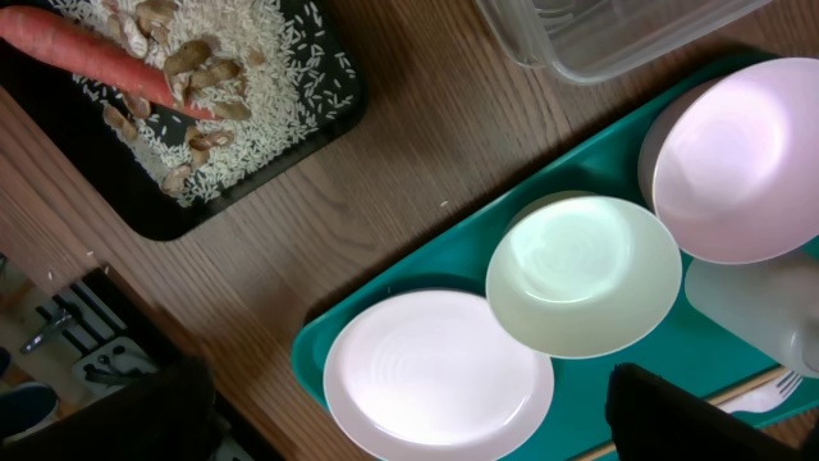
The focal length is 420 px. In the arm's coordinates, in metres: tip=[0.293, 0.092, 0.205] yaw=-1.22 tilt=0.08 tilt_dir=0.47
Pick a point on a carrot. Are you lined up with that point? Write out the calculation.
Carrot: pixel (35, 30)
Spot straight below the gripper: (414, 169)
Offset right in the image ≈ -0.226 m
Offset up in the image ≈ 0.087 m
Image right, in the arm's axes = (cos(yaw), sin(yaw)) = (cos(-1.22), sin(-1.22)) = (0.344, -0.939)
Image up, in the arm's axes = (-sin(yaw), cos(yaw)) = (0.939, 0.344)
Move = offset right × image right + offset up × image up = -0.226 × (0.344, -0.939) + 0.087 × (0.939, 0.344) = (0.004, 0.242) m
Goal = tip + move = (0.293, 0.092) + (0.004, 0.242) = (0.297, 0.334) m
Distance to move = √(0.004² + 0.242²) = 0.242 m
Lined up (within 0.02 m)? 0.242 ≥ 0.02, so no
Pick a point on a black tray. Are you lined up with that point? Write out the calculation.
Black tray: pixel (41, 87)
Spot straight below the gripper: (414, 169)
Offset right in the image ≈ -0.246 m
Offset up in the image ≈ 0.054 m
Image right, in the arm's axes = (cos(yaw), sin(yaw)) = (cos(-1.22), sin(-1.22)) = (0.344, -0.939)
Image up, in the arm's axes = (-sin(yaw), cos(yaw)) = (0.939, 0.344)
Move = offset right × image right + offset up × image up = -0.246 × (0.344, -0.939) + 0.054 × (0.939, 0.344) = (-0.034, 0.250) m
Goal = tip + move = (0.293, 0.092) + (-0.034, 0.250) = (0.259, 0.342) m
Distance to move = √((-0.034)² + 0.250²) = 0.252 m
Lined up (within 0.02 m)? 0.252 ≥ 0.02, so no
